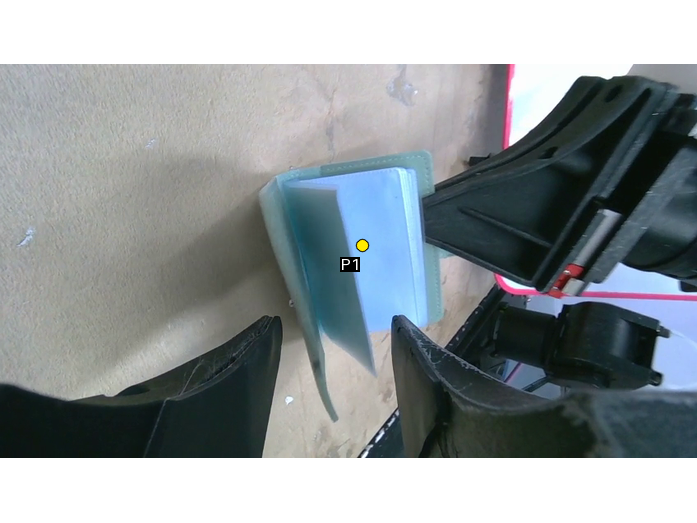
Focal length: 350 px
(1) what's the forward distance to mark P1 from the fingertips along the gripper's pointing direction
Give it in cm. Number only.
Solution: 4.0
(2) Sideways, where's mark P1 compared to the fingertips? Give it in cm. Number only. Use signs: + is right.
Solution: 1.2
